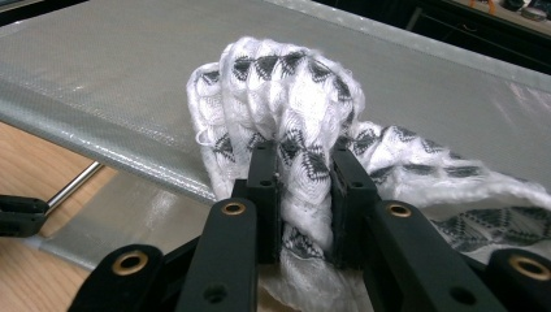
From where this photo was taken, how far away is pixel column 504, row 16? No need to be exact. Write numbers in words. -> thirty-nine inches
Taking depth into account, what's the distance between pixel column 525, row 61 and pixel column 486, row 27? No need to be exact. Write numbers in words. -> ten inches
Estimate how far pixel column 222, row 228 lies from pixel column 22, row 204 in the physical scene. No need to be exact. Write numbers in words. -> eleven inches
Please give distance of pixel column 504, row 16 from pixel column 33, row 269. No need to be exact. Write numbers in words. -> fifty-five inches
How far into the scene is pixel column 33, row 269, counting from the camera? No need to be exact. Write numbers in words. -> ten inches
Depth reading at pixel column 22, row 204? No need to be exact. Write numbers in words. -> ten inches
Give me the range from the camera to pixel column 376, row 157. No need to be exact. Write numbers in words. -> five inches
